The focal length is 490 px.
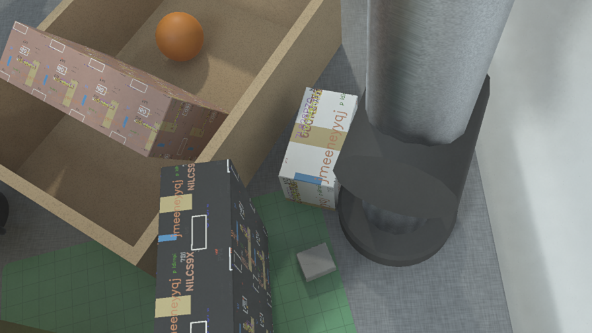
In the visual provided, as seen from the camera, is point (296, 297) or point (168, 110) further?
point (296, 297)

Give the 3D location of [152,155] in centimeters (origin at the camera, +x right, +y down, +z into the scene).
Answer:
(-14.1, -1.1, 48.3)

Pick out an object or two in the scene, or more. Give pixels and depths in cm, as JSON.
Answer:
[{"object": "block", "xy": [316, 261], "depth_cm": 54.9}, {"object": "box", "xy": [110, 95], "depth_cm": 49.3}]

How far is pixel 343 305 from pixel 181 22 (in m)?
0.417

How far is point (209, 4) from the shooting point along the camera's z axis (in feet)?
2.462

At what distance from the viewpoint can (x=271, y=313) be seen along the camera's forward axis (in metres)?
0.542

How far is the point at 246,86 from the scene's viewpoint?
0.678 meters

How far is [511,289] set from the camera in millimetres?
748

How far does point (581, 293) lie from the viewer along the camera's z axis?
1.723 feet

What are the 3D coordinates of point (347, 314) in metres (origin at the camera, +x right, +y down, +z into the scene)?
(0.057, 0.162, 0.537)

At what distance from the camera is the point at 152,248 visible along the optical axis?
0.475 metres

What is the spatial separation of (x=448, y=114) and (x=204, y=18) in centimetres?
52.1

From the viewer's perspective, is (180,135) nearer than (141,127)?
No

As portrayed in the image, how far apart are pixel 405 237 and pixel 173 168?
0.863 feet

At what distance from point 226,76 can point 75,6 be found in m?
0.209

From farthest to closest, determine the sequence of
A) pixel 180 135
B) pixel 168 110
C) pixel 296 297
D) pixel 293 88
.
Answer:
pixel 293 88, pixel 296 297, pixel 180 135, pixel 168 110

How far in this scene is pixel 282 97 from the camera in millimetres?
594

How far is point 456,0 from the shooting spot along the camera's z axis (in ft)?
0.735
